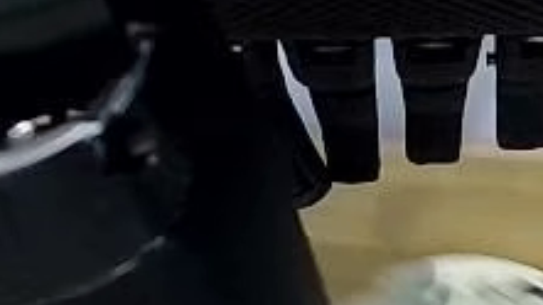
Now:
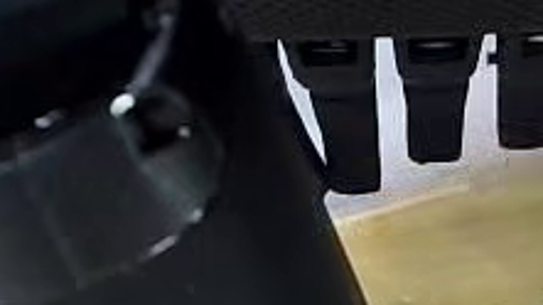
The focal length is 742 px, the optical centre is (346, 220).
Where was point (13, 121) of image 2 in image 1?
on the gripper
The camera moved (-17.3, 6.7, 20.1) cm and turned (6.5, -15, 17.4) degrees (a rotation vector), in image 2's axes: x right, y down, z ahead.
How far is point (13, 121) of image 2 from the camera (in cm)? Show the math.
In image 1: it moves with the camera, so can't triangulate
Depth ~ 6.1 cm
